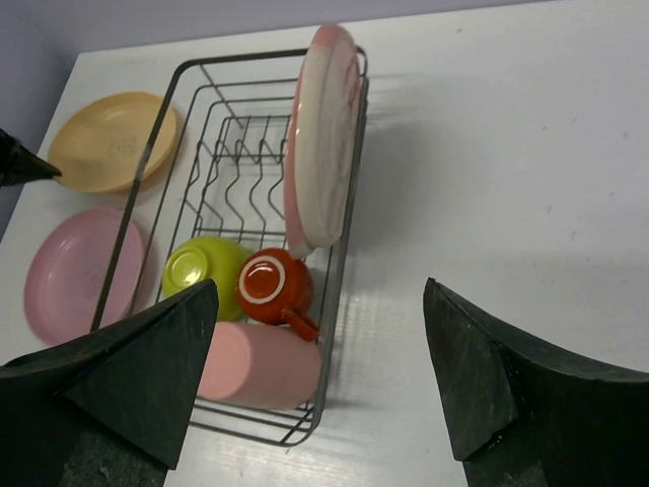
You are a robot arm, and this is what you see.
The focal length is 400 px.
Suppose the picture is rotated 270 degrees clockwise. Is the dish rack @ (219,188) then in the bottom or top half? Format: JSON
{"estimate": "bottom"}
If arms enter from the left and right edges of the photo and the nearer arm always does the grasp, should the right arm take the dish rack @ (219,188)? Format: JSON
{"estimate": "no"}
